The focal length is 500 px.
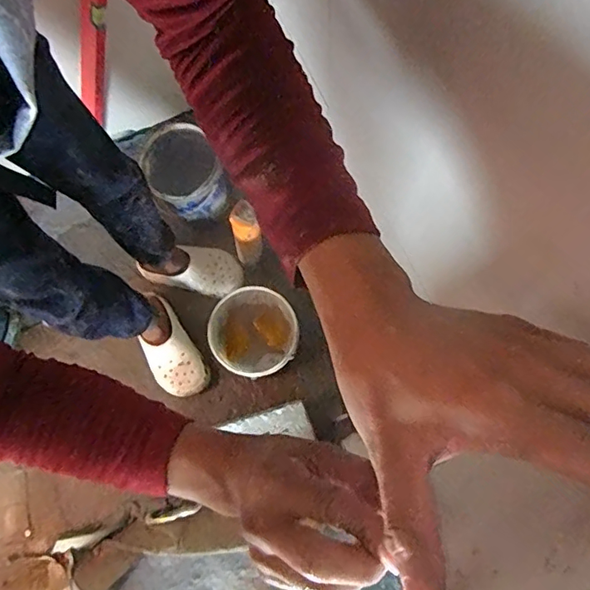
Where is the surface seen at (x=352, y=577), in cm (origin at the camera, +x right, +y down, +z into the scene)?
(2.9, 14.2, 26.0)

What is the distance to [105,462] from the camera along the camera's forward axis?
378mm

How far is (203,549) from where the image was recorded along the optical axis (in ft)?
3.075

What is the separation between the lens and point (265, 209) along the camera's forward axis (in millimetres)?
291

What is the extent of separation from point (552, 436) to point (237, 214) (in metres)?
0.753

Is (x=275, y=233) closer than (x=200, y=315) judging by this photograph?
Yes

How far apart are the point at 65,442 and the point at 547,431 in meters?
0.333

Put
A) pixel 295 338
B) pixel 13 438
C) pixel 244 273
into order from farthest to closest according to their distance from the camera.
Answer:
pixel 244 273 > pixel 295 338 > pixel 13 438

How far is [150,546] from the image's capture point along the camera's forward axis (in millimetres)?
956

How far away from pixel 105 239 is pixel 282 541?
99.3 centimetres

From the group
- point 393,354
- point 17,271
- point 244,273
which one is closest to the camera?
point 393,354

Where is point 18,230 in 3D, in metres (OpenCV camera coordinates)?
(-0.362, -0.085, 0.652)

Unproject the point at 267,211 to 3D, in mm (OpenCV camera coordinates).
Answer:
(-16, -48, 289)

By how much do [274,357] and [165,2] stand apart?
2.336ft

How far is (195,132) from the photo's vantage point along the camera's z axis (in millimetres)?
1004

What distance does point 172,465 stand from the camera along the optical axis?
36.3 cm

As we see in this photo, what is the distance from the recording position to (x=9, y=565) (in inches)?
38.30

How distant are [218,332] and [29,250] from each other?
0.376 m

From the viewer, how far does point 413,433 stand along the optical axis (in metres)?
0.210

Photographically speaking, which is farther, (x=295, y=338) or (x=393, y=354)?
(x=295, y=338)

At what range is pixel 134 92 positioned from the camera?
3.339ft

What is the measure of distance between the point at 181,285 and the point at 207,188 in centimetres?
23.2

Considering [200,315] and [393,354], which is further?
[200,315]
